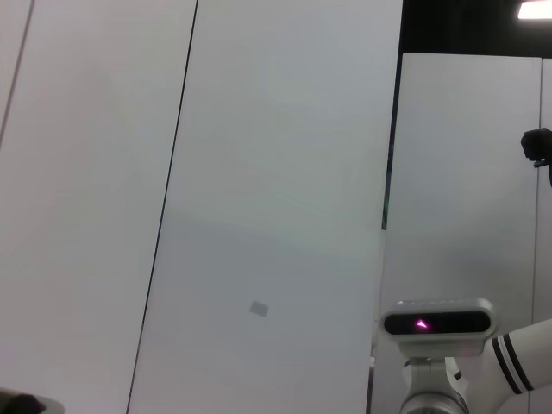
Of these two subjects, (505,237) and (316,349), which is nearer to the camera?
(316,349)

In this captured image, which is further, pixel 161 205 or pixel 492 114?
pixel 492 114

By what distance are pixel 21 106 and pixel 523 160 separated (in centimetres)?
121.7

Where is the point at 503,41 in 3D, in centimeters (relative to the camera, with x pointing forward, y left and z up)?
(370.4, -162.1, 117.7)

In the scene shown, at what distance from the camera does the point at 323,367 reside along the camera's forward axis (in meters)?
0.85

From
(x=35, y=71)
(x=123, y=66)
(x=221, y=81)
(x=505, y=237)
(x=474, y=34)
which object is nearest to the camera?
(x=35, y=71)

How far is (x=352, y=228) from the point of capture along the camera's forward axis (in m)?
0.90

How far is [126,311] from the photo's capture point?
2.663 ft

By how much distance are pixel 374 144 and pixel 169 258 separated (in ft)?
1.33

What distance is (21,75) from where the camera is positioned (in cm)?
57.0

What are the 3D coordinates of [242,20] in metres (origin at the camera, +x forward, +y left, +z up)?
(0.960, 0.051, 0.346)

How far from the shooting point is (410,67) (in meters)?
1.48

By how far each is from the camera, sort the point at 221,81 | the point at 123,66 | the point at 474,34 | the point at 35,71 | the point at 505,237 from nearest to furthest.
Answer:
1. the point at 35,71
2. the point at 123,66
3. the point at 221,81
4. the point at 505,237
5. the point at 474,34

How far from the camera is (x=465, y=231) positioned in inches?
52.95

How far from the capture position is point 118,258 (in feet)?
2.56

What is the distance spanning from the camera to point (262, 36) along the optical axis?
0.95 m

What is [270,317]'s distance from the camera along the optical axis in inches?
34.31

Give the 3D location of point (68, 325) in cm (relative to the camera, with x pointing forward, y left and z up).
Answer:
(68.2, 26.1, -14.9)

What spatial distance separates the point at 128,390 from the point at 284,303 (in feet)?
0.93

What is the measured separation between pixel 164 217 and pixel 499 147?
932 millimetres

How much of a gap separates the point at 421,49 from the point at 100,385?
3.56 metres

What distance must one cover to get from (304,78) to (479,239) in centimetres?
69.2

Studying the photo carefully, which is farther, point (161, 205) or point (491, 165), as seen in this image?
point (491, 165)
